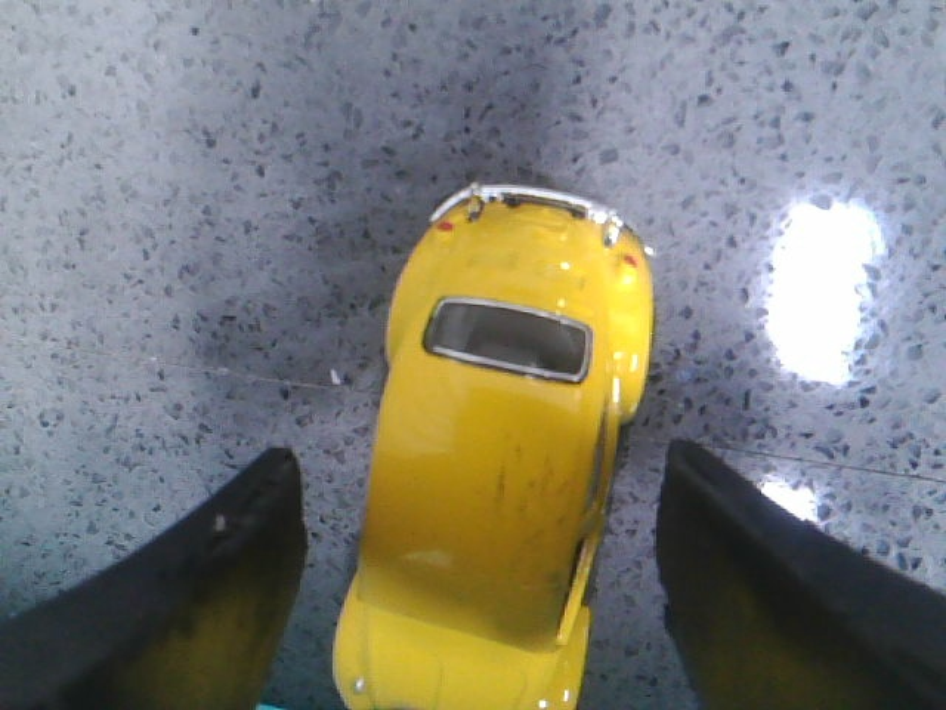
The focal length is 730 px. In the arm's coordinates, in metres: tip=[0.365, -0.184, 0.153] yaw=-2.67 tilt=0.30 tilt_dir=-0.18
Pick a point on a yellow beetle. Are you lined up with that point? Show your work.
Yellow beetle: at (521, 324)
Where the gripper would land: (471, 533)
Offset right in the picture ≈ 0.007 m
Offset up in the picture ≈ 0.035 m
Picture right, in the arm's axes = (cos(yaw), sin(yaw)) = (cos(-2.67), sin(-2.67)) = (-0.891, -0.454)
Picture up, in the arm's axes = (-sin(yaw), cos(yaw)) = (0.454, -0.891)
Move = offset right × picture right + offset up × picture up = 0.007 × (-0.891, -0.454) + 0.035 × (0.454, -0.891) = (0.010, -0.034) m
Goal = tip + move = (0.365, -0.184) + (0.010, -0.034) = (0.375, -0.218) m
Distance to move = √(0.010² + (-0.034)²) = 0.035 m
Lined up (within 0.02 m)? 0.035 ≥ 0.02, so no
